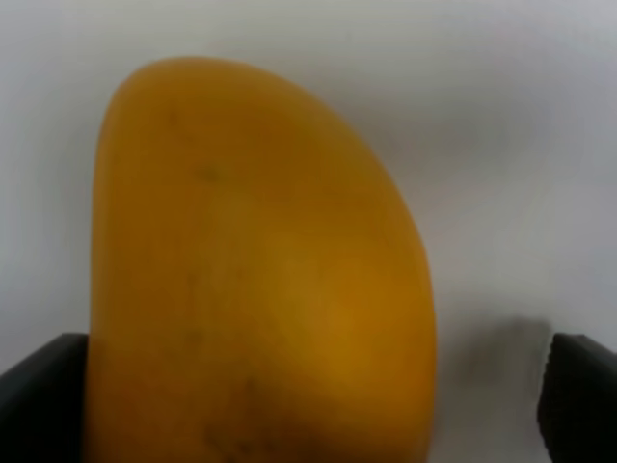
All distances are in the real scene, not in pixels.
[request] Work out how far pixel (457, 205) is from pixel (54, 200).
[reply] 9.6 cm
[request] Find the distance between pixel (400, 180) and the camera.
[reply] 12.4 cm
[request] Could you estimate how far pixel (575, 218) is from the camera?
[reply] 11.9 cm
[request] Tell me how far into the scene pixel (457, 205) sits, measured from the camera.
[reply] 12.3 cm
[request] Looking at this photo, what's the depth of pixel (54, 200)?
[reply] 14.4 cm
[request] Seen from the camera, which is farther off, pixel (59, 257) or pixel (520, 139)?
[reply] Pixel (59, 257)
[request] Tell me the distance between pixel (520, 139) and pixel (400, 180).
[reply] 2.5 cm
